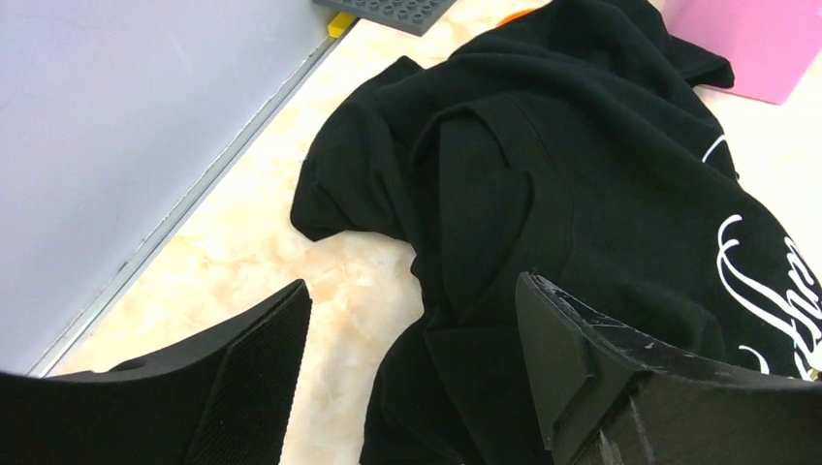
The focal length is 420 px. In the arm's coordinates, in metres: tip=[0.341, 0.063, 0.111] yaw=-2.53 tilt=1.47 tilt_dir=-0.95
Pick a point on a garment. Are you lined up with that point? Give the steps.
Garment: pixel (529, 157)
Where the gripper would land if it went straight down: (419, 345)
Error right in the image ~ 0.058 m
Error up in the image ~ 0.090 m
Image right, in the arm's axes = (cos(yaw), sin(yaw)) = (cos(-2.53), sin(-2.53)) = (-0.819, -0.574)
Image up, in the arm's axes = (-sin(yaw), cos(yaw)) = (0.574, -0.819)
Move = error right * image right + error up * image up = 0.058 * (-0.819, -0.574) + 0.090 * (0.574, -0.819) = (0.004, -0.107) m
Target = tip + move = (0.341, 0.063) + (0.004, -0.107) = (0.345, -0.044) m
Distance to move = sqrt(0.004**2 + (-0.107)**2) = 0.107 m
Lined up (within 0.02 m)? 0.107 >= 0.02, so no
